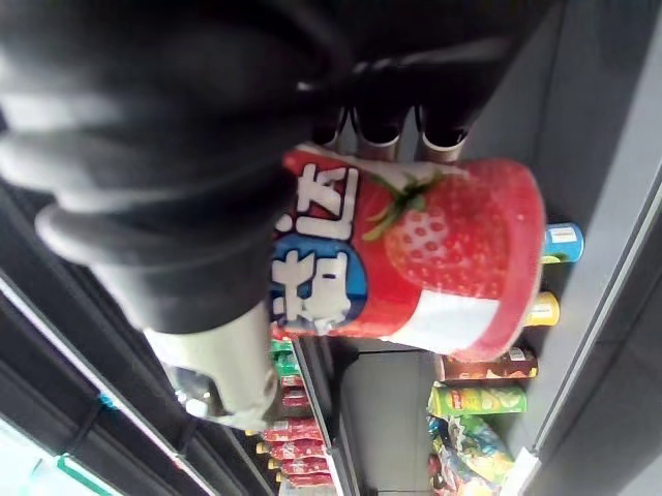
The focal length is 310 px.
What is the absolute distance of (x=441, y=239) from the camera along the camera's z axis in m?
0.086

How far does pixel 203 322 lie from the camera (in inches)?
2.58

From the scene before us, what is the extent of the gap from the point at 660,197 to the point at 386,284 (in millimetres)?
436

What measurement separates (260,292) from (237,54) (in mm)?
45

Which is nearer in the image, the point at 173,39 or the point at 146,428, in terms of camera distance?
the point at 173,39

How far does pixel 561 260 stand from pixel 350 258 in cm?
51.9

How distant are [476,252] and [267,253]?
5.7 centimetres

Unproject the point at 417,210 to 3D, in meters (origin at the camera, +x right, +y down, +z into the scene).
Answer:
(0.027, -0.014, 0.088)

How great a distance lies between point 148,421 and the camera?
79.9 cm

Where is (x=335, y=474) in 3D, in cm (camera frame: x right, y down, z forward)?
(3.8, 63.2, 92.1)

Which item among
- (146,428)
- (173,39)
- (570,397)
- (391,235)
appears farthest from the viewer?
(146,428)

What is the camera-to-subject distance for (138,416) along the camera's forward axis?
0.775 m

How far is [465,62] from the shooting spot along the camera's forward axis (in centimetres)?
7.0

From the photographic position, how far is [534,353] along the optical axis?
0.656 metres

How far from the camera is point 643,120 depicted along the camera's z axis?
1.082 feet

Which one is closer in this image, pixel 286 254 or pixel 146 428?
pixel 286 254

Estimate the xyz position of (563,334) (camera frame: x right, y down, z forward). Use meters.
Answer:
(0.420, 0.129, 0.545)

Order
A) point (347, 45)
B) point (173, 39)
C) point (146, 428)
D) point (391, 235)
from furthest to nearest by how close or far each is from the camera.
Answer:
point (146, 428) → point (391, 235) → point (347, 45) → point (173, 39)

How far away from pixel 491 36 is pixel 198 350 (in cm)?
9.0

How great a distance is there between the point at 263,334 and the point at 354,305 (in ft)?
0.088

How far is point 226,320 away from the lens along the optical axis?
0.220 feet

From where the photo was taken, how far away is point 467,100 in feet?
0.274

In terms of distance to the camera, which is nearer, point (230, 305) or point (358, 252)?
point (230, 305)
